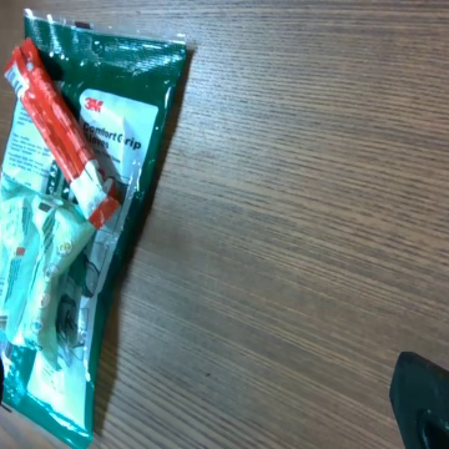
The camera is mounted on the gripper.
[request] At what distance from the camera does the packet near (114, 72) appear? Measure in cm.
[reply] 26.8 centimeters
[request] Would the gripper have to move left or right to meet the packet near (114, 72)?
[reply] left
